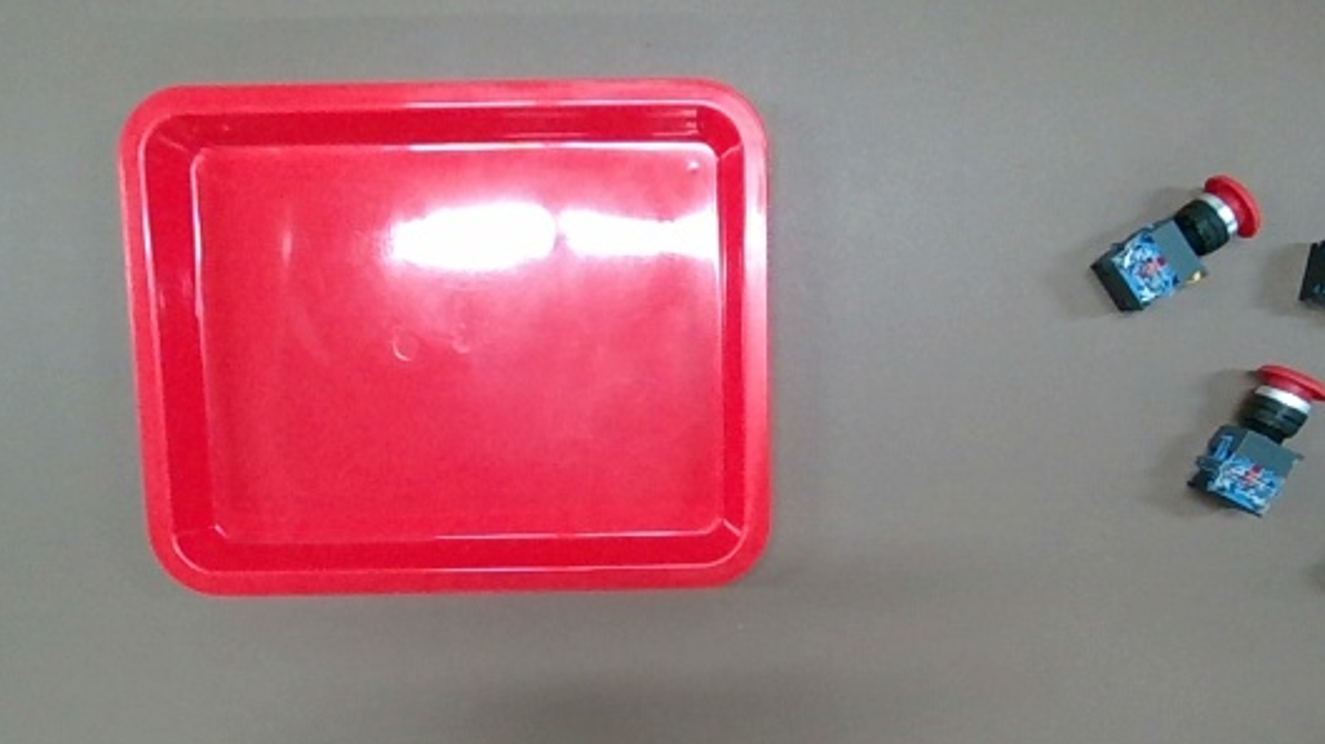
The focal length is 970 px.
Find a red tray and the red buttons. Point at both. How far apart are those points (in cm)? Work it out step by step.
Red tray: pixel (442, 329), depth ≈ 52.8 cm
Red buttons: pixel (1173, 251), depth ≈ 50.8 cm
Difference across the image ≈ 39.1 cm
Depth difference = 52.8 - 50.8 = 2.0 cm
Straight-line distance = sqrt(difference across the image^2 + depth difference^2) = sqrt(39.1^2 + 2.0^2) = 39.2 cm
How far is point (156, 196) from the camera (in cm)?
49.7
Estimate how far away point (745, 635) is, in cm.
55.4
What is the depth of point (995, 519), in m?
0.55
